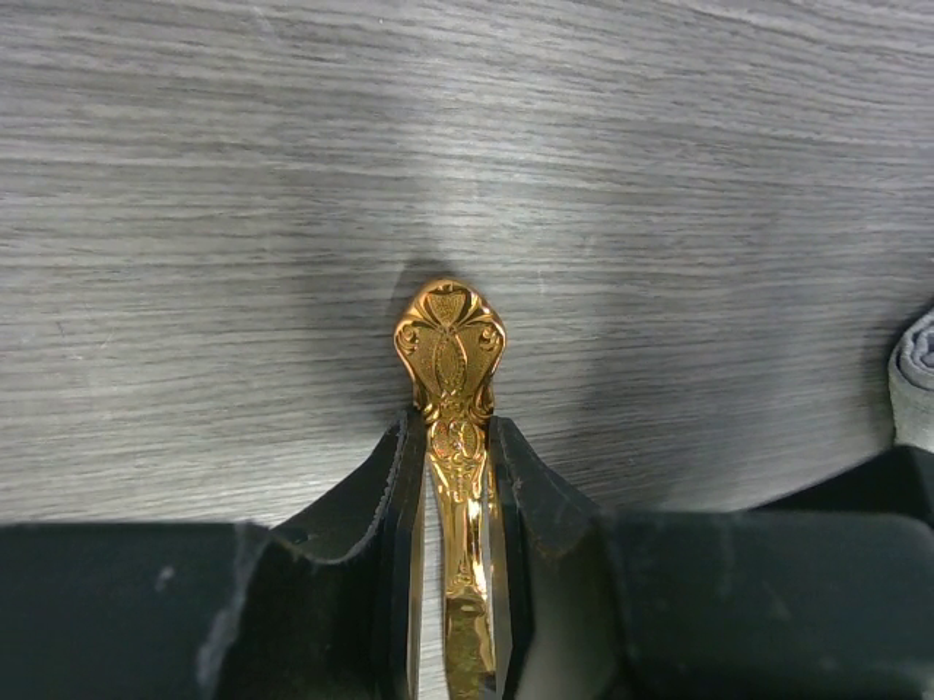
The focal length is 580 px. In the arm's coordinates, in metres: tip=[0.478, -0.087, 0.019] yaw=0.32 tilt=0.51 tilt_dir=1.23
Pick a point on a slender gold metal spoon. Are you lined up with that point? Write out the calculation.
Slender gold metal spoon: at (448, 334)
Spot straight below the gripper: (455, 423)
Gap right in the picture ≈ -0.002 m
Gap up in the picture ≈ 0.026 m
Picture right, in the arm's axes = (cos(yaw), sin(yaw)) = (cos(0.32), sin(0.32)) = (0.949, 0.315)
Picture up, in the arm's axes = (-sin(yaw), cos(yaw)) = (-0.315, 0.949)
Move = gap right · picture right + gap up · picture up = -0.002 · (0.949, 0.315) + 0.026 · (-0.315, 0.949) = (-0.010, 0.024) m
New position = tip + move = (0.478, -0.087) + (-0.010, 0.024) = (0.468, -0.063) m
Distance to move = √((-0.010)² + 0.024²) = 0.026 m
Lined up (within 0.02 m)? 0.026 ≥ 0.02, so no
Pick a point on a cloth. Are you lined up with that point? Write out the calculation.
Cloth: at (912, 358)
Spot straight below the gripper: (455, 423)
Gap right in the picture ≈ 0.165 m
Gap up in the picture ≈ -0.007 m (as if seen from straight overhead; perspective puts the point's pixel above the landing spot)
Picture right, in the arm's axes = (cos(yaw), sin(yaw)) = (cos(0.32), sin(0.32)) = (0.949, 0.315)
Picture up, in the arm's axes = (-sin(yaw), cos(yaw)) = (-0.315, 0.949)
Move = gap right · picture right + gap up · picture up = 0.165 · (0.949, 0.315) + (-0.007) · (-0.315, 0.949) = (0.159, 0.045) m
New position = tip + move = (0.478, -0.087) + (0.159, 0.045) = (0.637, -0.042) m
Distance to move = √(0.159² + 0.045²) = 0.165 m
Lined up (within 0.02 m)? 0.165 ≥ 0.02, so no
